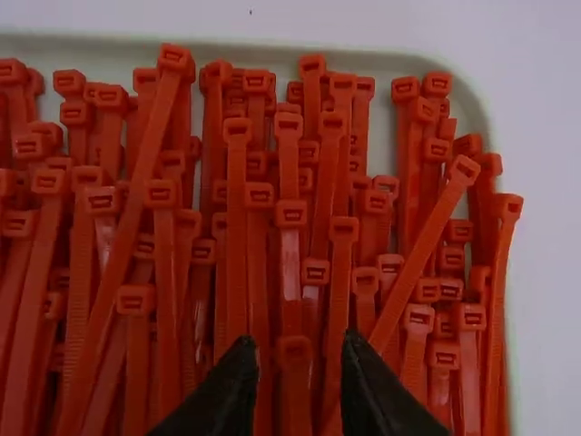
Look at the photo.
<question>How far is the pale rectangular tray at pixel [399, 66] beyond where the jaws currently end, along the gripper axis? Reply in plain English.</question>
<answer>The along-axis distance from the fingertips to the pale rectangular tray at pixel [399, 66] works out to 75 millimeters.</answer>
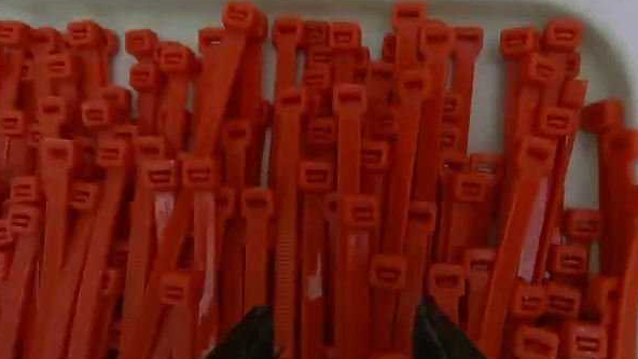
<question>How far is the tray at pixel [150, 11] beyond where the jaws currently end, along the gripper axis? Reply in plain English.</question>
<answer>The along-axis distance from the fingertips to the tray at pixel [150, 11] works out to 80 millimeters.</answer>
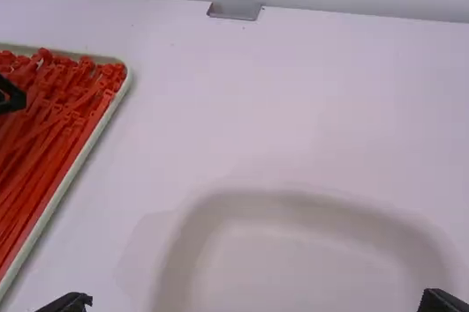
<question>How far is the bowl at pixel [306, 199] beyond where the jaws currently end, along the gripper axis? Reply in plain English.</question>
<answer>The along-axis distance from the fingertips to the bowl at pixel [306, 199] works out to 151 millimeters.</answer>
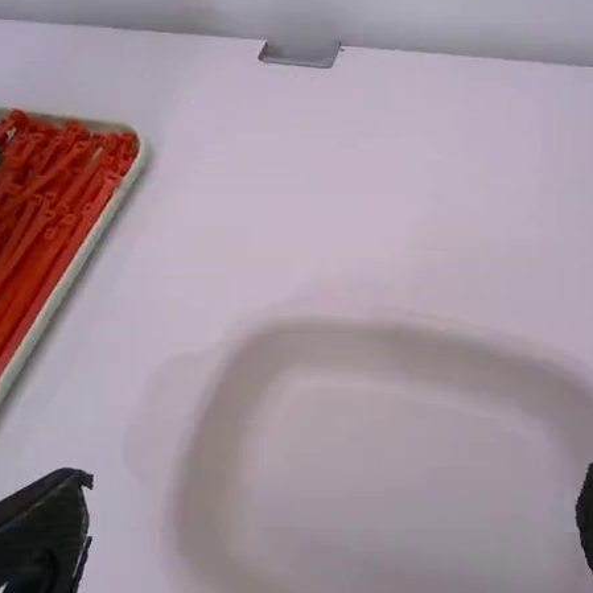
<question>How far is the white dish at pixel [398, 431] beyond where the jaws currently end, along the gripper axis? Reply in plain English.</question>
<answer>The along-axis distance from the fingertips to the white dish at pixel [398, 431] works out to 135 millimeters.</answer>
